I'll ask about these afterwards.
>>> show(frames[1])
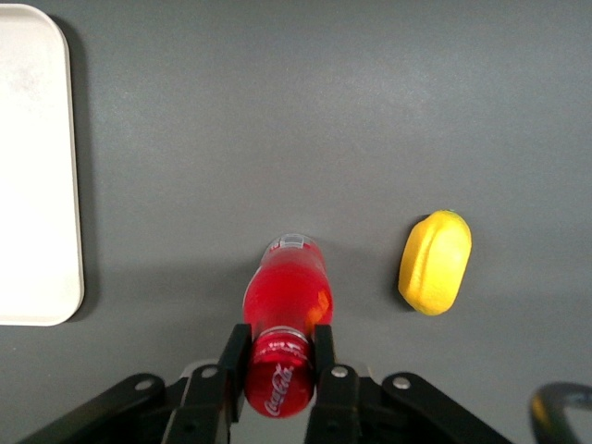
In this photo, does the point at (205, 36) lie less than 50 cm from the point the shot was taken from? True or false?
True.

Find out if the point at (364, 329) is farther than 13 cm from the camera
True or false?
True.

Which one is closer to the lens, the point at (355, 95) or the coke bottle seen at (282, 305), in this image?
The coke bottle seen at (282, 305).

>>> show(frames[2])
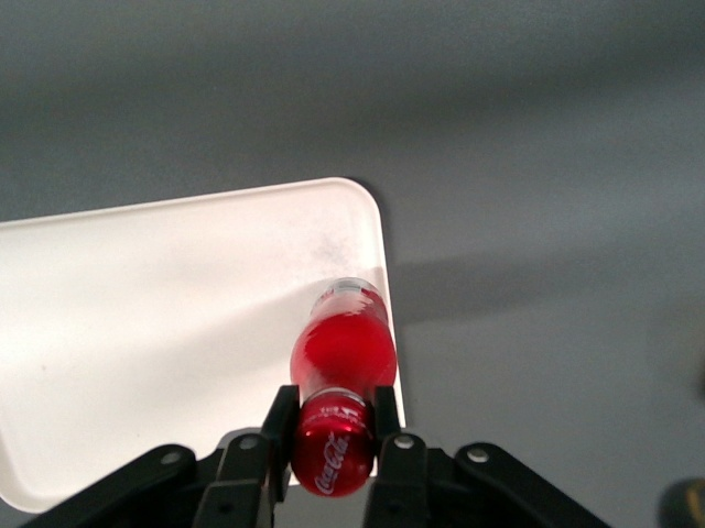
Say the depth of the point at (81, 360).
36.1 cm.

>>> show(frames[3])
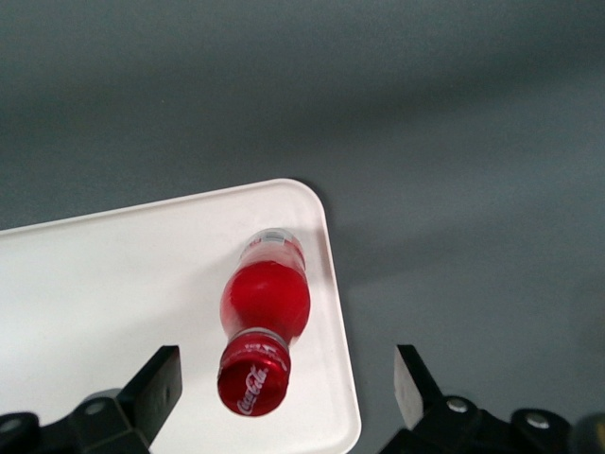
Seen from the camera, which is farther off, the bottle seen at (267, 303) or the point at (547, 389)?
The point at (547, 389).

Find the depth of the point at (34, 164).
28.8 cm.

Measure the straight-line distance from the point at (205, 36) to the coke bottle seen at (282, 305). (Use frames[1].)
23.7 cm.

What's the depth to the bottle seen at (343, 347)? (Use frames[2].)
17.8 cm.

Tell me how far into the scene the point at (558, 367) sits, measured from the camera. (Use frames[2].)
36.9 cm.

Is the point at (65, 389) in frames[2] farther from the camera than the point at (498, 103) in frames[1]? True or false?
True.

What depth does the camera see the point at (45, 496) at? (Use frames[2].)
38.9 cm.

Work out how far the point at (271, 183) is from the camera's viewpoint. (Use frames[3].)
29.8 cm.

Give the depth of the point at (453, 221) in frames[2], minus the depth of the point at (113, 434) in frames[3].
25.9 cm.

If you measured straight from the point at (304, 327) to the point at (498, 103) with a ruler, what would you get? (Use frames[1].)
25.3 cm.

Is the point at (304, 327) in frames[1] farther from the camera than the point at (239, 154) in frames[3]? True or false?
False.

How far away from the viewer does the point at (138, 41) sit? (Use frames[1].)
29.0 cm.

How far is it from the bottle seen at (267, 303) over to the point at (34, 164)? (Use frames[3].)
24.1 cm.

